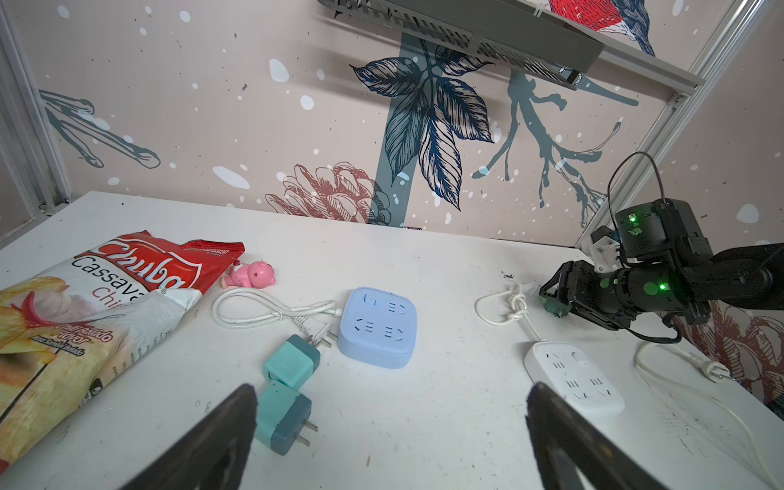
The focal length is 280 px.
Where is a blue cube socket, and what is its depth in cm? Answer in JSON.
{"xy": [377, 339], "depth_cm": 33.2}
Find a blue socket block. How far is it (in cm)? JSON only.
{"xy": [292, 363], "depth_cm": 28.9}
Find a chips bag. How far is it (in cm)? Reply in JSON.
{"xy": [85, 317], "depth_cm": 25.7}
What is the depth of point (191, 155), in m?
0.498
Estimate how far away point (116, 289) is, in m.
0.294
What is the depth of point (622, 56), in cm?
52.8
